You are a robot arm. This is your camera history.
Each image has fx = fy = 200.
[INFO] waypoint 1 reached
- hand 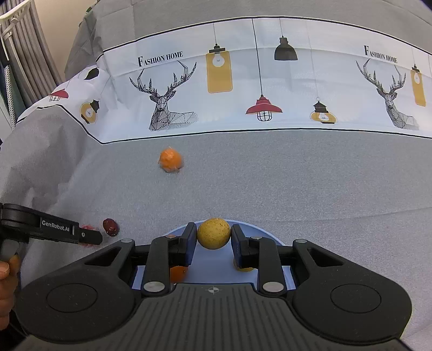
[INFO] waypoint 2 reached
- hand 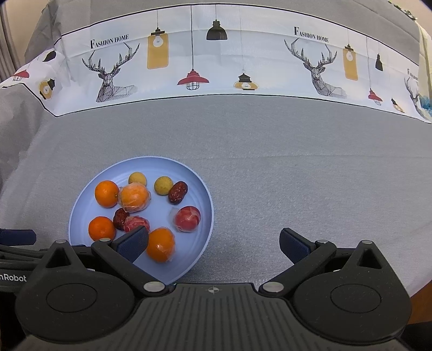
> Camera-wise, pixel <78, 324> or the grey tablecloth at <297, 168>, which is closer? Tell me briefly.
Looks like pixel <78, 324>.
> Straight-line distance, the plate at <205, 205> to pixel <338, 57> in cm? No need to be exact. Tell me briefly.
Roughly 59 cm in a straight line.
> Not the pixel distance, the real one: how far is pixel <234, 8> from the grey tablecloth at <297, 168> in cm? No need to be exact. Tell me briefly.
Best guess: 44 cm.
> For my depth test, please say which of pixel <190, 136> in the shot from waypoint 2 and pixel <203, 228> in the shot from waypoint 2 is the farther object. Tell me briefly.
Probably pixel <190, 136> in the shot from waypoint 2.
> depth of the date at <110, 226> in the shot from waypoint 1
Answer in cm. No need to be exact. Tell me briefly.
It's roughly 26 cm from the lens.
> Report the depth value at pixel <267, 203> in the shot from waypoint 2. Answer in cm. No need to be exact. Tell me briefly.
Estimated at 26 cm.
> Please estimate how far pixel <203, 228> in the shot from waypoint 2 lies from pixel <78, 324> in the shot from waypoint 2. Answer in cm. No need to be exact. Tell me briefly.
Best guess: 19 cm.
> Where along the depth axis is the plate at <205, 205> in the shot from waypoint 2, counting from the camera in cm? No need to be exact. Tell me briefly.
It's 24 cm away.
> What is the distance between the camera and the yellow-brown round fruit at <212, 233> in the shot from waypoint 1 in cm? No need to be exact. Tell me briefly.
Roughly 12 cm from the viewpoint.
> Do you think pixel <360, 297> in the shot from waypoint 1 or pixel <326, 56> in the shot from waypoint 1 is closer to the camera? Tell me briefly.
Pixel <360, 297> in the shot from waypoint 1.
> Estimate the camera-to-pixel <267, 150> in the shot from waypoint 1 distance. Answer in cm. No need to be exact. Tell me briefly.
33 cm or so.
